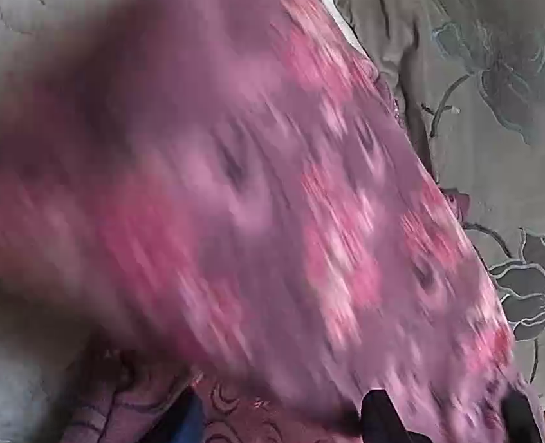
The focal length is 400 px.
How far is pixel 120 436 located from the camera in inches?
3.15

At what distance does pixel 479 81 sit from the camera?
0.961ft

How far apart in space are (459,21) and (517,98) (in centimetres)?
8.5

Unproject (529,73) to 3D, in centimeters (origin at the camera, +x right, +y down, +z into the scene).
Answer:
(22.4, -14.6, 28.5)

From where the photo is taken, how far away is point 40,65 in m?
0.063

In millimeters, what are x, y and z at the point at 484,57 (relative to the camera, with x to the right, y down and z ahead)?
(176, -149, 286)

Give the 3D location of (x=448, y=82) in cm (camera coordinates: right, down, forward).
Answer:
(14.2, -12.1, 29.3)

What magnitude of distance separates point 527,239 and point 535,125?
0.404ft

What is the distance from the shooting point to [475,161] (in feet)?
1.051

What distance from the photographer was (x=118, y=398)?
0.279 ft

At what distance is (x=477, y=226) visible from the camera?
350mm

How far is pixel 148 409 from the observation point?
88 millimetres

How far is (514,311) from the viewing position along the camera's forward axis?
1.287ft

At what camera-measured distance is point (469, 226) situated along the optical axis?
1.151 feet

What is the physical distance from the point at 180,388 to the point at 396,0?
309mm
